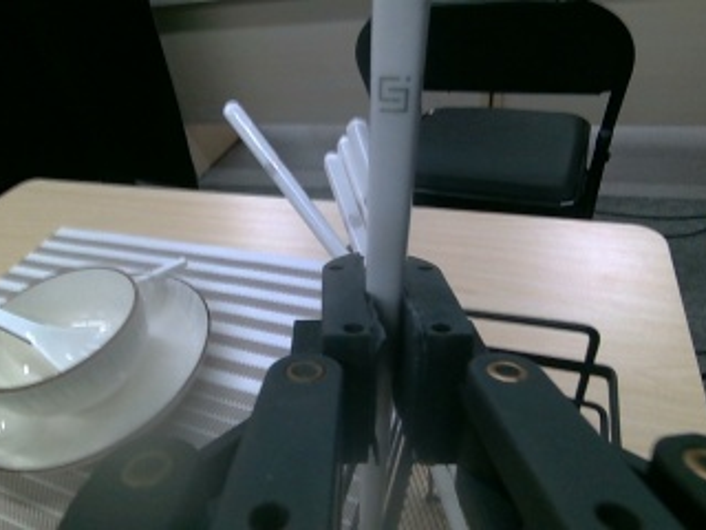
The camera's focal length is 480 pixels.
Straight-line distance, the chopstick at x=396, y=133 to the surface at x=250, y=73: 174.7 cm.
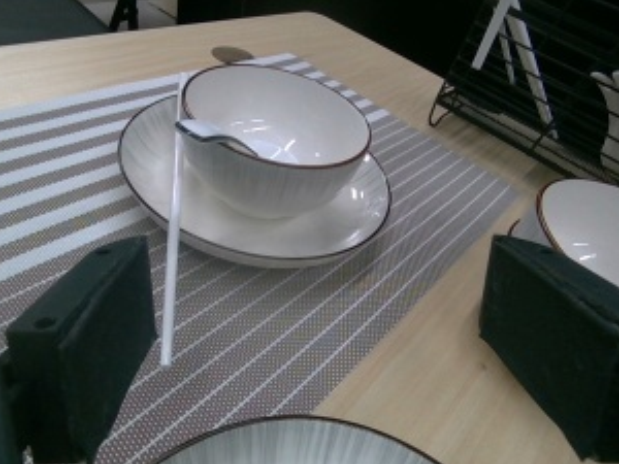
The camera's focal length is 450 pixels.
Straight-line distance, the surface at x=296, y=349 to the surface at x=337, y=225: 9.7 cm.
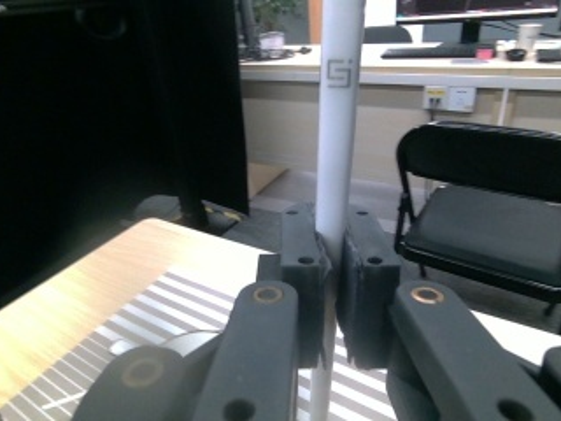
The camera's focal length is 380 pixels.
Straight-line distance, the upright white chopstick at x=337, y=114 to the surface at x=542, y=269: 96.7 cm.
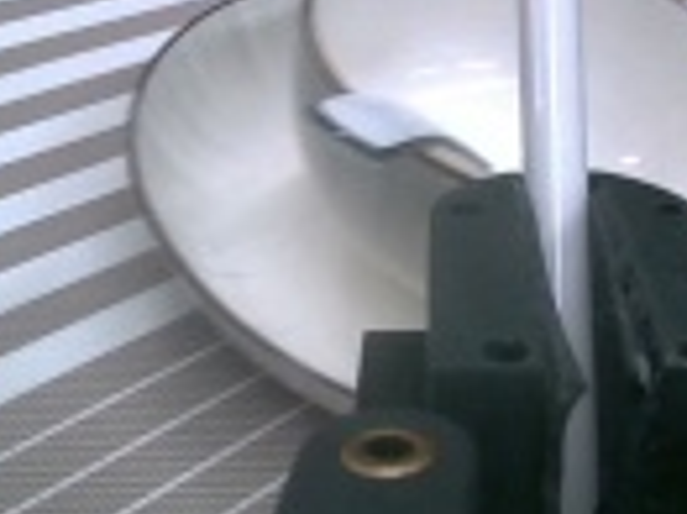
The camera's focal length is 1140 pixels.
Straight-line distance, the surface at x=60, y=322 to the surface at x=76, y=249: 2.4 cm.
